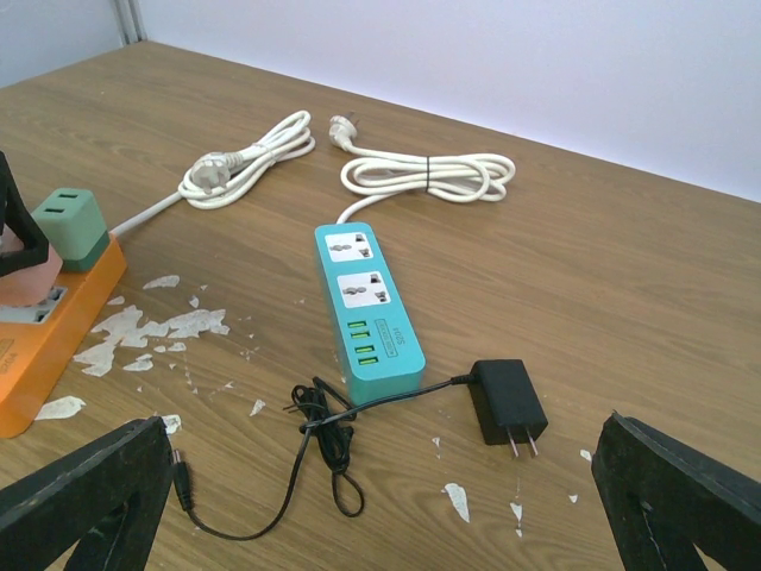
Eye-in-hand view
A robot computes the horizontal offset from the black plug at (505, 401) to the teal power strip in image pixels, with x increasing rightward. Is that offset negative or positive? Negative
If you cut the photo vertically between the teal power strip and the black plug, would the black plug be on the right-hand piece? Yes
